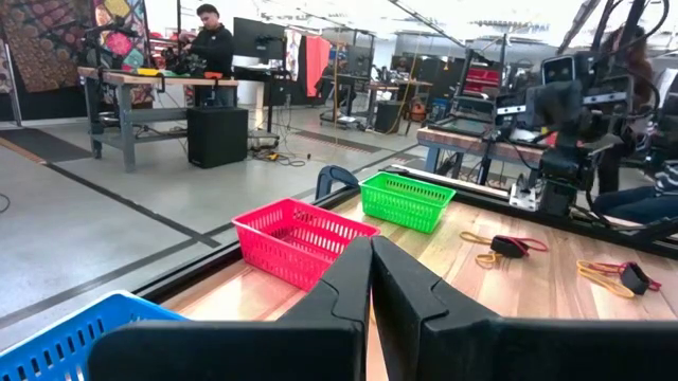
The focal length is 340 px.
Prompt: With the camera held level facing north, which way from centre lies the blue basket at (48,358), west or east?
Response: west

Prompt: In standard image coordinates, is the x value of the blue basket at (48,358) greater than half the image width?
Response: no

